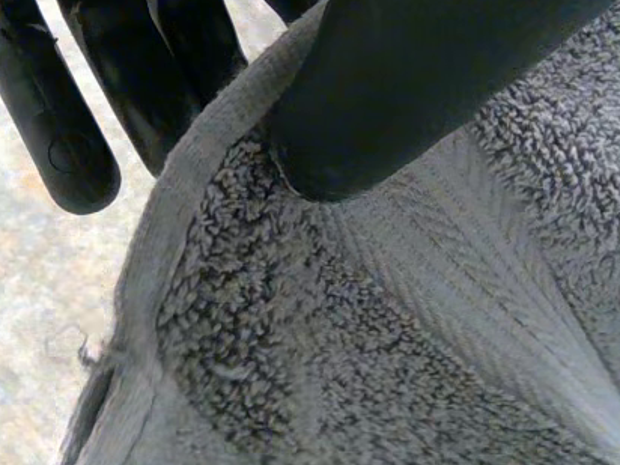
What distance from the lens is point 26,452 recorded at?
64.1cm

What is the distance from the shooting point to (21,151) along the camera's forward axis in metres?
0.632

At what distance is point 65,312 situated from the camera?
0.646 metres

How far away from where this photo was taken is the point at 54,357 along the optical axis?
0.645 metres

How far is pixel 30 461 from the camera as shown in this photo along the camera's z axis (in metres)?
0.642

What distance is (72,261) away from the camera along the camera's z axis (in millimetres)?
647
